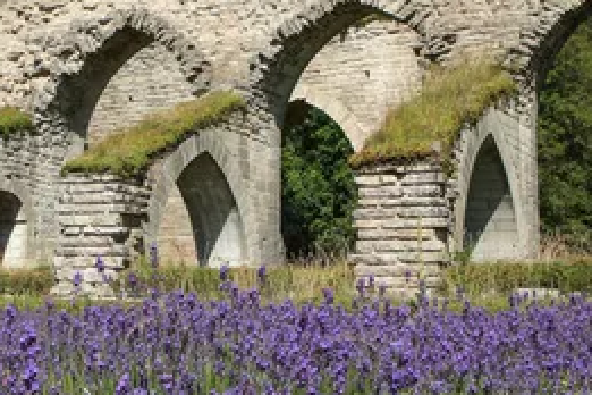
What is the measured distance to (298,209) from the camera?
2544 centimetres

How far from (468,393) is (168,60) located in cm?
1811

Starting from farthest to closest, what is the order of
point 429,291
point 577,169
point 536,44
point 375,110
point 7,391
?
1. point 577,169
2. point 375,110
3. point 536,44
4. point 429,291
5. point 7,391

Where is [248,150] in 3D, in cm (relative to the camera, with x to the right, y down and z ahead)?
(-68, -66, 1560)

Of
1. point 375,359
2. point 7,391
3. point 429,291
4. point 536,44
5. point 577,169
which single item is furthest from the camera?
point 577,169

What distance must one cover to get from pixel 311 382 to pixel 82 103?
48.1 ft

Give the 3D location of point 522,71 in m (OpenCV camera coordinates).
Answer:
(2.90, -1.64, 14.56)

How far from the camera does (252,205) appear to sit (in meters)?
15.7

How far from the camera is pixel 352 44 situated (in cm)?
2234

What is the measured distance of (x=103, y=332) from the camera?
5014 millimetres

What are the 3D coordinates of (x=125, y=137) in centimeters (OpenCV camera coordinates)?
(-213, -75, 1361)

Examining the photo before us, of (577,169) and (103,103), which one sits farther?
(577,169)

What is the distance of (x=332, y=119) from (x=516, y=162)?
9.78 metres

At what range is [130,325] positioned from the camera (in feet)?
16.9

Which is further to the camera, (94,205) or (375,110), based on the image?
(375,110)

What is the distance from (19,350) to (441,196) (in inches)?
317

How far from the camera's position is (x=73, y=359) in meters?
4.82

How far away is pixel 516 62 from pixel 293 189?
1136cm

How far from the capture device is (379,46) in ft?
72.5

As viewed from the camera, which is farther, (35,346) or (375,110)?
(375,110)

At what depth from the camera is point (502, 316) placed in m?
6.91

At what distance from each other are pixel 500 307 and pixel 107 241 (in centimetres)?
502

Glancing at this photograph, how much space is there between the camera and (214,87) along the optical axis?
15.9 m
